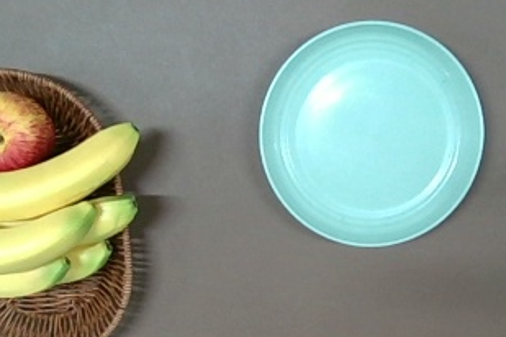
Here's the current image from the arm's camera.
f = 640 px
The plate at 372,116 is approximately 20 centimeters in width.
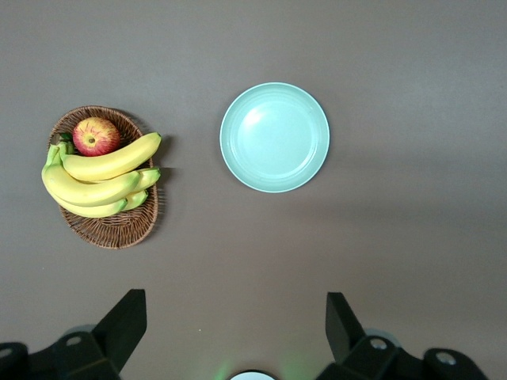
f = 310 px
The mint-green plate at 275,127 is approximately 20 centimeters in width.
